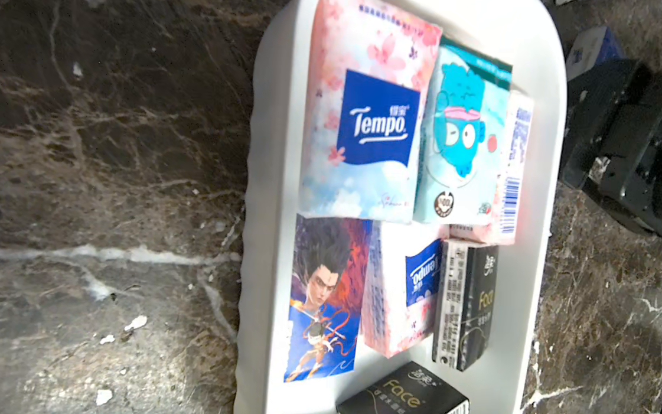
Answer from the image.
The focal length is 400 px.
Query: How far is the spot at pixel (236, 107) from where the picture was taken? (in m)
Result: 0.182 metres
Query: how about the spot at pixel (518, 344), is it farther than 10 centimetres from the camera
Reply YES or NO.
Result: YES
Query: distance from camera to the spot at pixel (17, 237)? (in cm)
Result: 14.5 centimetres
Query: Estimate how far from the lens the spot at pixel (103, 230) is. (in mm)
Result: 159 millimetres
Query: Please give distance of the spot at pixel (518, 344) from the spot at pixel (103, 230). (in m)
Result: 0.212 metres
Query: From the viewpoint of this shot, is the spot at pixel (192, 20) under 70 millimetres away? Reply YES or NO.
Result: NO
